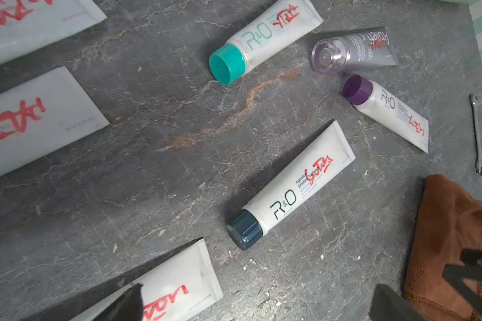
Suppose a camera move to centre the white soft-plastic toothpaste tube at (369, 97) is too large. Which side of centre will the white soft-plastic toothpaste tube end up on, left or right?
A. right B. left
B. left
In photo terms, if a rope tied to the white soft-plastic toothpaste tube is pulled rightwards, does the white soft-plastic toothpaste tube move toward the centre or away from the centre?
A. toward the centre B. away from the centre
B. away from the centre
